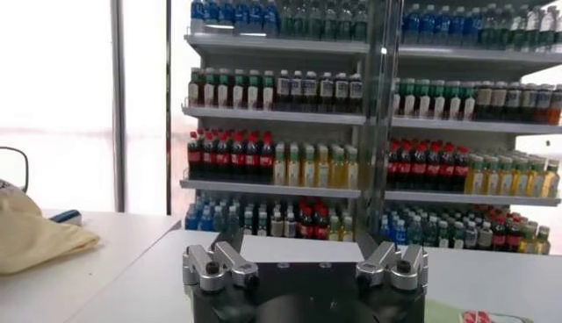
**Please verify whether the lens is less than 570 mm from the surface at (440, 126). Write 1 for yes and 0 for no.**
0

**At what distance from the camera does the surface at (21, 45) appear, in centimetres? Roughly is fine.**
About 198 cm

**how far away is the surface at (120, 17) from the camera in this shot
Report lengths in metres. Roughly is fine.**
About 1.96 m

